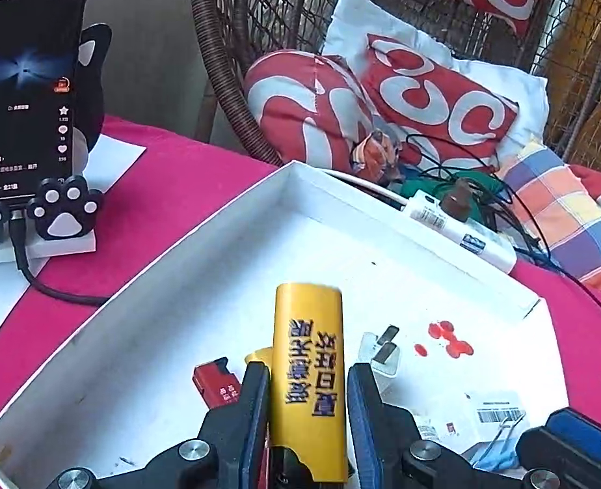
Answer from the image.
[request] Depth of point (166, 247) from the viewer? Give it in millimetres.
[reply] 258
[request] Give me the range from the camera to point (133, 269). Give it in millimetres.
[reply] 232
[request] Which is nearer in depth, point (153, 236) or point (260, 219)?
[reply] point (153, 236)
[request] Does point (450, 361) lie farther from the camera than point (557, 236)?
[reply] No
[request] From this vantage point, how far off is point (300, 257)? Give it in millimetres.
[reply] 295
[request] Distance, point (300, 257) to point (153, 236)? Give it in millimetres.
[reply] 107
